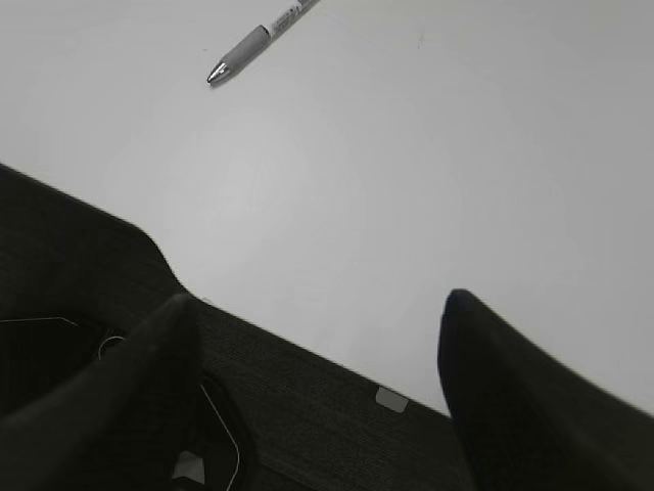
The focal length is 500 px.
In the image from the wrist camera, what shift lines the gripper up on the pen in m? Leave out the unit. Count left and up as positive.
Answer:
(0.036, 0.050)
